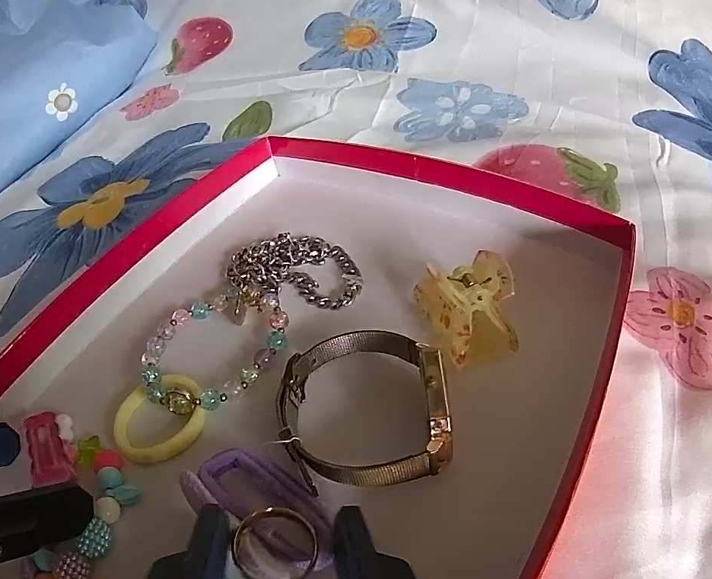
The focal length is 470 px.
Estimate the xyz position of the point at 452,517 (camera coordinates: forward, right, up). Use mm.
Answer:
(124, 30, -65)

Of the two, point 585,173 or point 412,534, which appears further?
point 585,173

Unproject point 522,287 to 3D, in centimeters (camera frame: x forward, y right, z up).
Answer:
(19.5, 7.2, 0.4)

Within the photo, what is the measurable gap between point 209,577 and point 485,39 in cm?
50.0

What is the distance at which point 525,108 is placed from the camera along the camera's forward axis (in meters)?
0.365

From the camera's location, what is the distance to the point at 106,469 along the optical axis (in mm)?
139

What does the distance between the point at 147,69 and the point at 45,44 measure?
0.527 feet

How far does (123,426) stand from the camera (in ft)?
0.514

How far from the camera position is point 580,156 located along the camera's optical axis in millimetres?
307

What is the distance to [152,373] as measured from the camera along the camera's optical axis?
6.60 inches

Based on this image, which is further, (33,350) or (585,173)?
(585,173)

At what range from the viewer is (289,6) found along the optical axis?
1.619 feet

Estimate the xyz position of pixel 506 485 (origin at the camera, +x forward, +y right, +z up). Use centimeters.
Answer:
(12.9, 4.8, -5.7)

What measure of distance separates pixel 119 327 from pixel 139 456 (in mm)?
80

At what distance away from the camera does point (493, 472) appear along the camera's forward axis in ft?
0.438

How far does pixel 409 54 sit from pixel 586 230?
318 mm

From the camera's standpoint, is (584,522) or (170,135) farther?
(170,135)

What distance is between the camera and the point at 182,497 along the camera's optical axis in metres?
0.135

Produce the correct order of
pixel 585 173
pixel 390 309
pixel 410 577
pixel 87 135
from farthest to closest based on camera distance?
pixel 87 135
pixel 585 173
pixel 390 309
pixel 410 577

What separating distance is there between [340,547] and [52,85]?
2.097 feet

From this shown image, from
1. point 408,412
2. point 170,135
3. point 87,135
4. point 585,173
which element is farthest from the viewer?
point 87,135

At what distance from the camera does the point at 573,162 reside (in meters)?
0.303

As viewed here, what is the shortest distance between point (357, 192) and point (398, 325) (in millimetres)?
102
